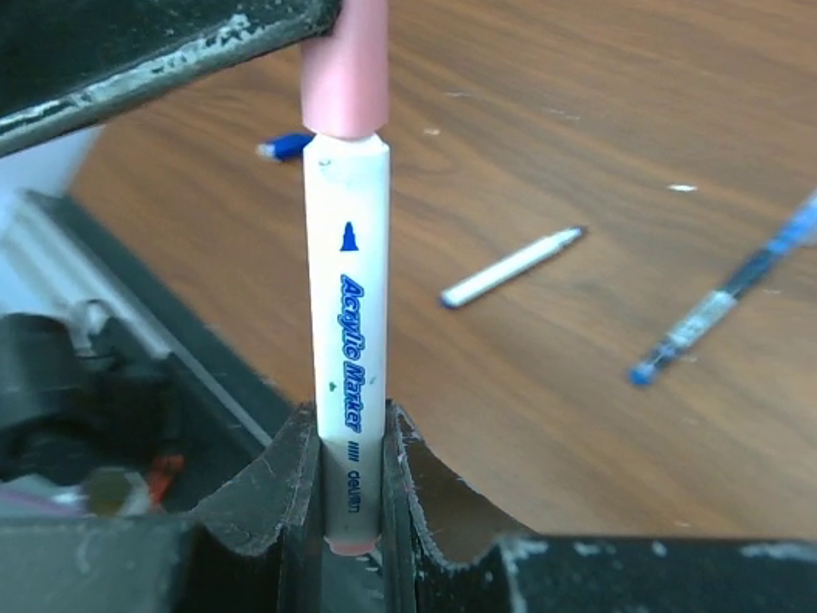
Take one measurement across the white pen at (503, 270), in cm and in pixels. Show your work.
Physical span: about 8.6 cm
Endpoints: (442, 304), (582, 228)
Span in pixels = sqrt((582 - 442)^2 + (304 - 228)^2) = 159 px
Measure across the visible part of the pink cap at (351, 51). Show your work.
Physical span: about 1.1 cm
Endpoints: (302, 51), (387, 51)
Span in pixels = 387 - 302 = 85 px
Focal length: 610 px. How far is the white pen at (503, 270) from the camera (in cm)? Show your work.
Distance = focal length * physical span / span in pixels = 610 * 8.6 / 159 = 33.0 cm
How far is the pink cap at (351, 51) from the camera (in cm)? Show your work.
Distance = focal length * physical span / span in pixels = 610 * 1.1 / 85 = 7.9 cm
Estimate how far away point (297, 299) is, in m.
0.412
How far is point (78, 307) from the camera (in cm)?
50.7
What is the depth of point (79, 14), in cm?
8.4
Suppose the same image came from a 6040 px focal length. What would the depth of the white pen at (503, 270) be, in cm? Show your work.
Distance = focal length * physical span / span in pixels = 6040 * 8.6 / 159 = 326.7 cm
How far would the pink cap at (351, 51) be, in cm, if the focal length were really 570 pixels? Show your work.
Distance = focal length * physical span / span in pixels = 570 * 1.1 / 85 = 7.4 cm
